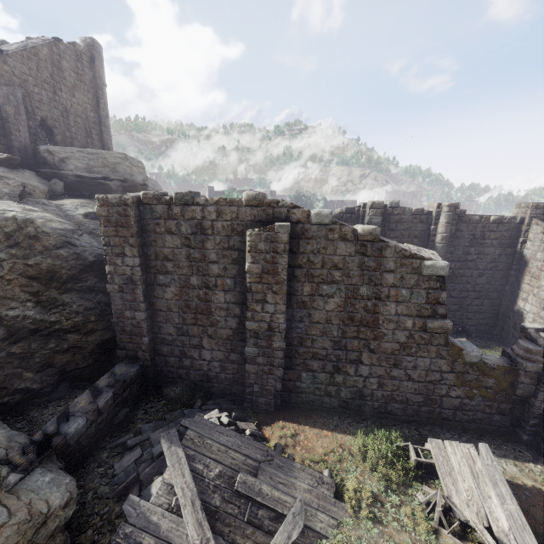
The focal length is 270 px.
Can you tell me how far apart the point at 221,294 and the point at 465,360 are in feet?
27.4

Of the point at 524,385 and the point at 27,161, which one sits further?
the point at 27,161

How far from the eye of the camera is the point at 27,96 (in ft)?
59.9

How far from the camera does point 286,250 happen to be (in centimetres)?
835

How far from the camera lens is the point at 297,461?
7.81m

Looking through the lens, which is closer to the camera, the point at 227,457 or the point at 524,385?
the point at 227,457

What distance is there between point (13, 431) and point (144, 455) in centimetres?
352

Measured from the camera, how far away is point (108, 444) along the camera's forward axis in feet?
26.8

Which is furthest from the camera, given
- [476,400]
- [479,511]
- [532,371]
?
[476,400]

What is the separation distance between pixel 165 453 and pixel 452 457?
7.48 meters

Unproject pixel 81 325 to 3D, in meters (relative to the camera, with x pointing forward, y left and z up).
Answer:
(10.20, 7.15, -2.02)

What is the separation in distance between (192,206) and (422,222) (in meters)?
14.3

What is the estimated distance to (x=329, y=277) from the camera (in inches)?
347

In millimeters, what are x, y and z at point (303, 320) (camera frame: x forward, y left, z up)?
(9297, -1089, -1671)

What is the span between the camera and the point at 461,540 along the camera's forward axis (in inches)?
242

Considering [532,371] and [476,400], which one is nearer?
[532,371]

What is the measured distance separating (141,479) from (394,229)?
1694 cm

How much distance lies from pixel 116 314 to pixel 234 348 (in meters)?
4.48

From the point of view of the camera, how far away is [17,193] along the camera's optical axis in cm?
1139

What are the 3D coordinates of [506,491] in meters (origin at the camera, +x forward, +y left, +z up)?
(6.57, -5.66, -5.31)

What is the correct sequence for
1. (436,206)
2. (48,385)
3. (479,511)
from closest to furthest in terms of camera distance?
(479,511) < (48,385) < (436,206)

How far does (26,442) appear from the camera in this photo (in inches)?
265

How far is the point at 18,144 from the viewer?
1733 cm
